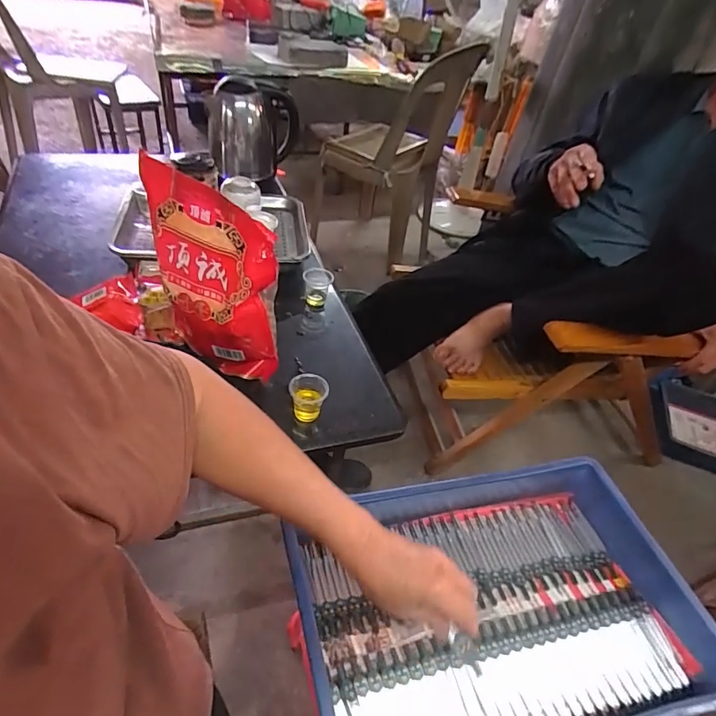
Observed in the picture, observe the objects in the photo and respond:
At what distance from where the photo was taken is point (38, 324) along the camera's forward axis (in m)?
0.189

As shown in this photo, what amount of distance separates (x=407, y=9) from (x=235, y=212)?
5.800 feet

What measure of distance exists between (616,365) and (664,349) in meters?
0.223

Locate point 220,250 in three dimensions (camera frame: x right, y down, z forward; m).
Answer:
(-0.158, -0.118, 0.534)

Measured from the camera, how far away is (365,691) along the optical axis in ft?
1.400

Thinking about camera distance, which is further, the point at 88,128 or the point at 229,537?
the point at 88,128

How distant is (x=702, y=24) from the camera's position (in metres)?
1.036

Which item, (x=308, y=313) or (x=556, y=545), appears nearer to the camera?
(x=556, y=545)

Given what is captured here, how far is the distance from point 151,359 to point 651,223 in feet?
3.678

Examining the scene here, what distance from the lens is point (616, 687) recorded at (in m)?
0.479

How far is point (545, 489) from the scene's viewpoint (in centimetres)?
62.7

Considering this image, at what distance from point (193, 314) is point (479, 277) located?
0.716 meters

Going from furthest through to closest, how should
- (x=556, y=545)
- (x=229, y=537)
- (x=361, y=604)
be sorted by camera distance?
(x=229, y=537) > (x=556, y=545) > (x=361, y=604)

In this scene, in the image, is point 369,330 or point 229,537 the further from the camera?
point 369,330

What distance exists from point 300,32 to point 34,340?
2.058 m

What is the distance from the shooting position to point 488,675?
1.500ft

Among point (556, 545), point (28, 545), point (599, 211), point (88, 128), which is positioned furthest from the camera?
point (88, 128)

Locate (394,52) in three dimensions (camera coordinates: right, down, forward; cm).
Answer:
(12.8, -113.2, 187.5)

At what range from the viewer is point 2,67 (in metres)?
1.499

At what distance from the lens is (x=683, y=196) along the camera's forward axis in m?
1.036

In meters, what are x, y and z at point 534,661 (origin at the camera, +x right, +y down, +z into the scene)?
(0.188, 0.326, 0.477)

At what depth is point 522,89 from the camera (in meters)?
1.825

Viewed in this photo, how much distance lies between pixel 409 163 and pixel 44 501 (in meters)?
1.718
